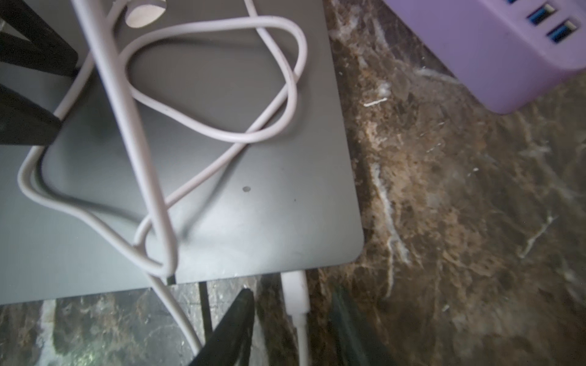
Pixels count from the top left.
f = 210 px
left or right of the gripper, the purple power strip? -> Right for the purple power strip.
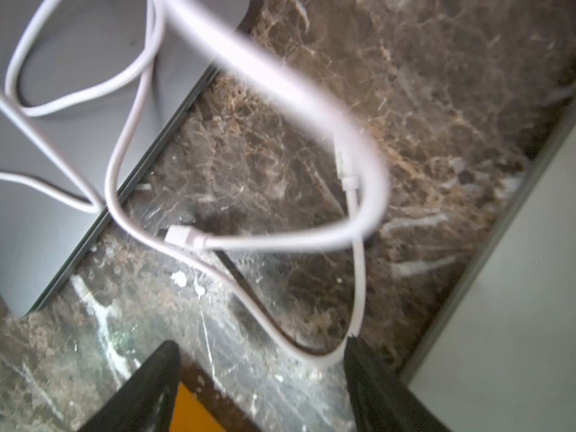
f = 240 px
left or right of the gripper, the silver laptop? -> Left for the silver laptop.
